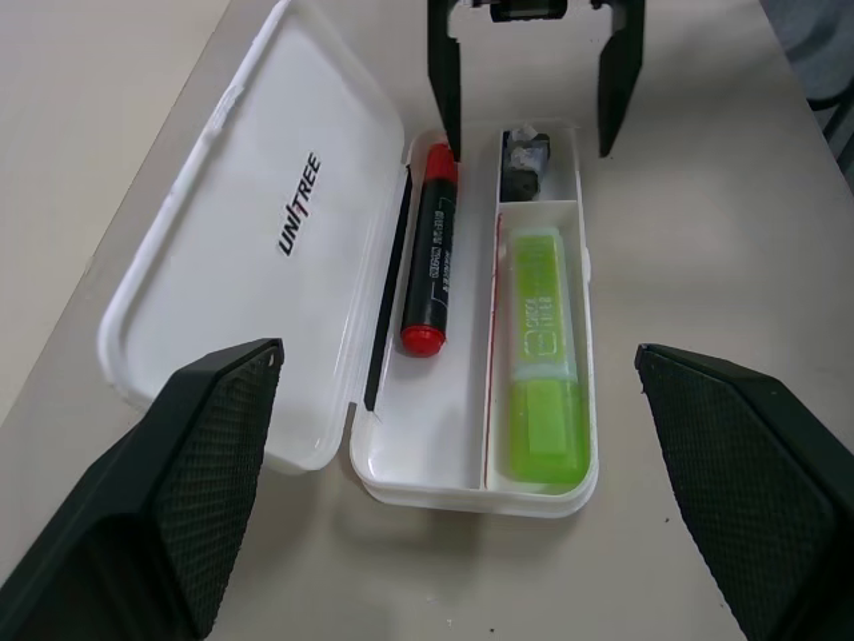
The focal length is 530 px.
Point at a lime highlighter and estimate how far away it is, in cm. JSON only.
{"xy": [550, 434], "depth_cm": 18.6}
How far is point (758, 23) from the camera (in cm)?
33.7
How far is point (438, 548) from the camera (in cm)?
19.3
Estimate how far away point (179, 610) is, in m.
0.063
